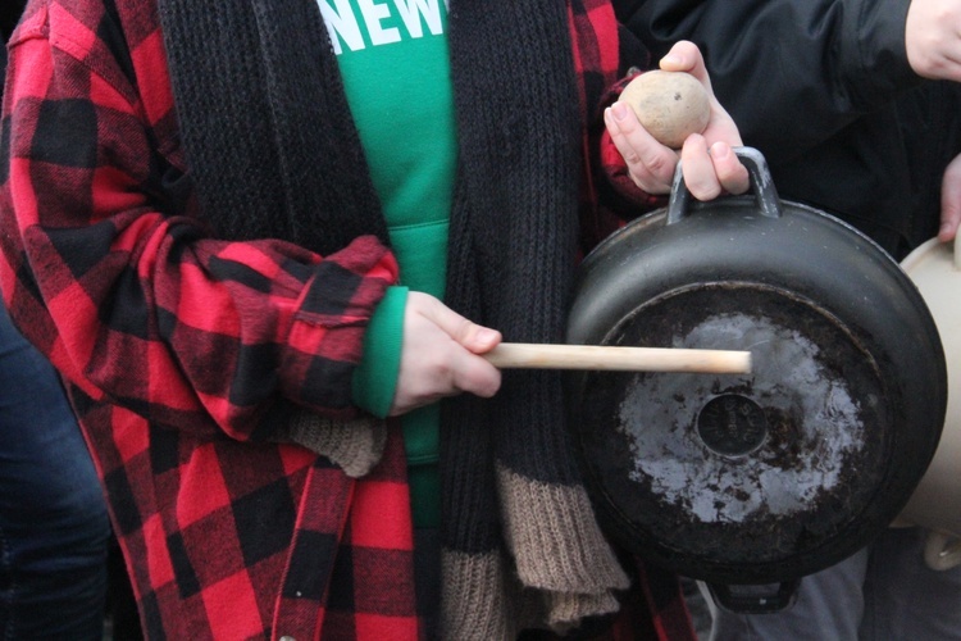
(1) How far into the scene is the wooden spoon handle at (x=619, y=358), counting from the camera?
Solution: 1.18 m
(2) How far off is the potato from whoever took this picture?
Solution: 1.26 m
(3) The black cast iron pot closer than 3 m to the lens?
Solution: yes
